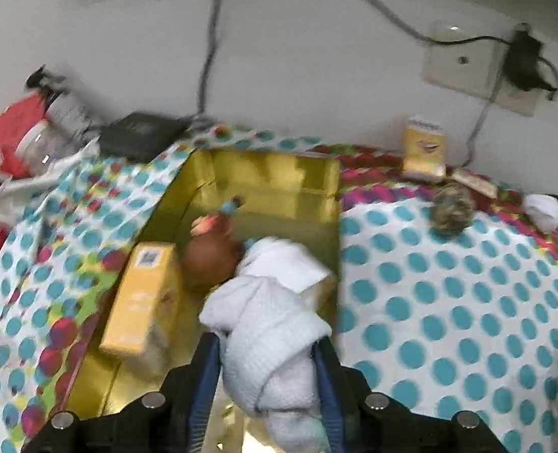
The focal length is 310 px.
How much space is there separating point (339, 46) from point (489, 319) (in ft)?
1.125

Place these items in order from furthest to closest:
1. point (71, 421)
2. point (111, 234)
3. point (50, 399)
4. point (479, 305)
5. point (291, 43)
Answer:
point (291, 43) → point (111, 234) → point (479, 305) → point (50, 399) → point (71, 421)

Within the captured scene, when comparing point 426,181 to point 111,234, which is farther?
point 426,181

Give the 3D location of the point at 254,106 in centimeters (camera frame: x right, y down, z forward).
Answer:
(-3.3, -17.2, 42.0)

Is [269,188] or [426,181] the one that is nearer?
[269,188]

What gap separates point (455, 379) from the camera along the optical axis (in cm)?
19.5

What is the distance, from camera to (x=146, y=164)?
0.378 metres

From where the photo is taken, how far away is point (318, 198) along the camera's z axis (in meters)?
0.329

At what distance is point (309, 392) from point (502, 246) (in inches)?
12.52

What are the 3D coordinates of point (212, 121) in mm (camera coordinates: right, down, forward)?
(-99, -161, 445)

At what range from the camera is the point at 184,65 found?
38.9cm

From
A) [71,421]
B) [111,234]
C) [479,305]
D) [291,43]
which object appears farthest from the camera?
[291,43]

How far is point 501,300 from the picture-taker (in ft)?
0.801

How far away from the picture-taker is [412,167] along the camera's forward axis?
1.126 ft

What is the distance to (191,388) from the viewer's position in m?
0.078

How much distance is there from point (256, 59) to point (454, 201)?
295 millimetres

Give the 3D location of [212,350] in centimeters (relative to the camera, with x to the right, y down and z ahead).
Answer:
(-2.3, 4.3, 10.1)

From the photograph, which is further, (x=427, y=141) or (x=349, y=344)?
(x=427, y=141)

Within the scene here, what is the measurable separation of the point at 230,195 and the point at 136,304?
0.177 metres

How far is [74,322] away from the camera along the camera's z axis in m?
0.224

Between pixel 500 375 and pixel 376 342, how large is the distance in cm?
12.2

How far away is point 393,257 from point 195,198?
0.212 m

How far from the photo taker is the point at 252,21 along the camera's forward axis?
32.9 cm
